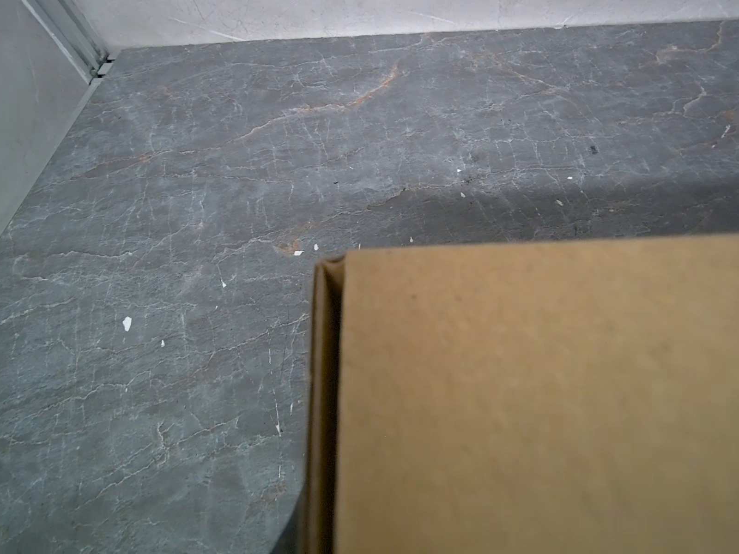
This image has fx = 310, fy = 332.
If I'm looking through this camera, how far away is the spot at <636, 104>? Depth: 11.2 inches.
Tell me the distance from the viewpoint to the spot at <8, 115>. It's about 12.2 inches away.
Find the distance between the spot at <673, 56> and the spot at <114, 190>. I get 21.7 inches.
Any idea how far the spot at <8, 115> is from the spot at <471, 160>? 19.1 inches or so.
